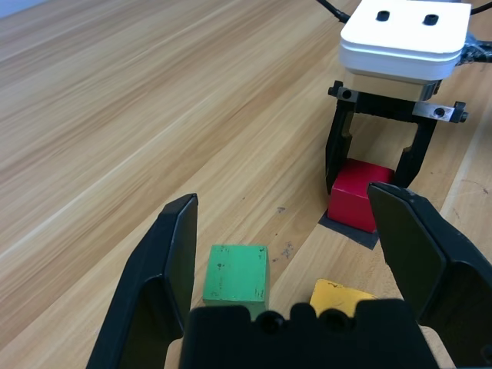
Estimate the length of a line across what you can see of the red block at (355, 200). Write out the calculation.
Real size: about 5.4 cm
Edges: (348, 224), (368, 163)
Apparent size = sqrt((368 - 348)^2 + (224 - 163)^2) = 64 px
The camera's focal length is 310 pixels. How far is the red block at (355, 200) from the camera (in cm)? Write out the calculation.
Distance from the camera = focal length * real size / apparent size = 310 * 5.4 / 64 = 26.2 cm
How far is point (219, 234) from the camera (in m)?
0.265
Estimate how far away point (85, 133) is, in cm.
37.8
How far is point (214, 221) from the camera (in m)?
0.274
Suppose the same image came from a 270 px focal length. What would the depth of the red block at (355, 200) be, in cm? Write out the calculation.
Distance from the camera = focal length * real size / apparent size = 270 * 5.4 / 64 = 22.8 cm
